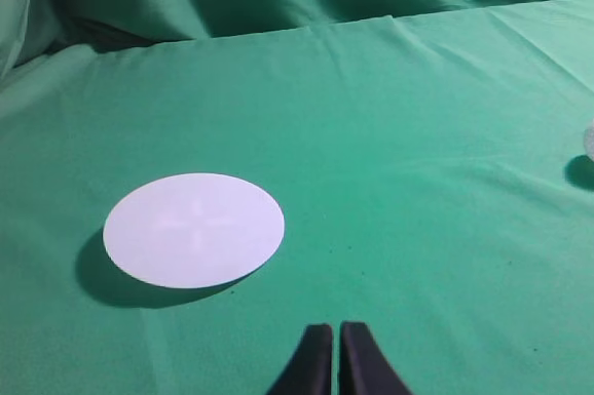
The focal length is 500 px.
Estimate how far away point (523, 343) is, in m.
0.27
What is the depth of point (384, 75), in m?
0.55
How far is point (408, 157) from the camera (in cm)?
41.6
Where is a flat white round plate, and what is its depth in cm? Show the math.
Location: (194, 230)
Edges: (103, 231), (284, 231)
Span in pixels = 284 - 103 = 181 px
True span ≈ 12.0 cm
Depth = focal length · true span / span in pixels = 500 · 12.0 / 181 = 33.1 cm
